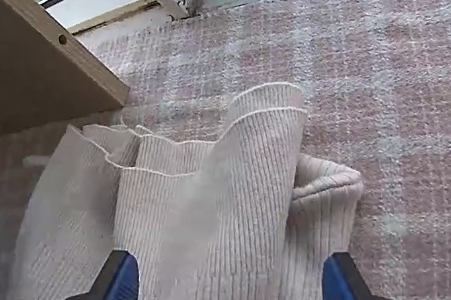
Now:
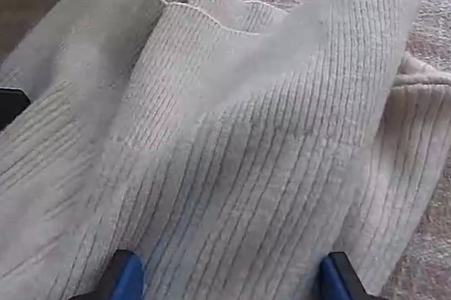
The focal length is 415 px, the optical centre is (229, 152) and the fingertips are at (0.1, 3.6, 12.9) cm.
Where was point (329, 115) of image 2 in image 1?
[245, 258]
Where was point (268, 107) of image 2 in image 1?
[204, 262]
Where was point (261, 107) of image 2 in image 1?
[200, 261]
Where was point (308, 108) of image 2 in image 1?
[229, 258]
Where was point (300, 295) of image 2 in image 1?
out of view
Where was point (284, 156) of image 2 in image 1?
[223, 293]
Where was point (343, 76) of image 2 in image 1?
[249, 226]
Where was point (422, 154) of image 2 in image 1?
[325, 246]
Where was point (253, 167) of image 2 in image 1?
out of view
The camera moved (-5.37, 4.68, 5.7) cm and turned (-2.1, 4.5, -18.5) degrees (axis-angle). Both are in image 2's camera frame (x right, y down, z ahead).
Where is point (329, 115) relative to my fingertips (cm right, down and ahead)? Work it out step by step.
Match in image 1: (245, 258)
Lens distortion: small
Without the rotation = (245, 258) rotated by (2.1, -4.5, 18.5) degrees = (181, 237)
Parallax in x = 181 - 329 = -148 px
Pixels from centre = 181 - 229 = -48 px
Depth = (focal length * move right - pixels from centre * move ahead) / parallax = (415 * (-5.37) - (-48) * 5.7) / (-148) = (-2228.55 - (-273.6)) / (-148) = -1954.95 / (-148) = 13.2 cm
Right of the camera = (x - centre x) * depth / focal length = (329 - 229) * 13.2 / 415 = 3.2 cm
Down from the camera = (y - centre y) * depth / focal length = (115 - 152) * 13.2 / 415 = -1.2 cm
Offset = (right, down, depth) - fingertips = (3.2, -1.2, 13.2) - (0.1, 3.6, 12.9) = (3.1, -4.8, 0.3) cm
Between the fingers? no
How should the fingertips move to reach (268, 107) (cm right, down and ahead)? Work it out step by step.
Match in image 1: (204, 262)
Lens distortion: small
Without the rotation = (204, 262) rotated by (2.1, -4.5, 18.5) degrees = (141, 228)
Parallax in x = 141 - 268 = -127 px
Pixels from centre = 141 - 229 = -88 px
Depth = (focal length * move right - pixels from centre * move ahead) / parallax = (415 * (-5.37) - (-88) * 5.7) / (-127) = (-2228.55 - (-501.6)) / (-127) = -1726.95 / (-127) = 13.6 cm
Right of the camera = (x - centre x) * depth / focal length = (268 - 229) * 13.6 / 415 = 1.3 cm
Down from the camera = (y - centre y) * depth / focal length = (107 - 152) * 13.6 / 415 = -1.5 cm
Offset = (right, down, depth) - fingertips = (1.3, -1.5, 13.6) - (0.1, 3.6, 12.9) = (1.2, -5.1, 0.7) cm
Between the fingers? no
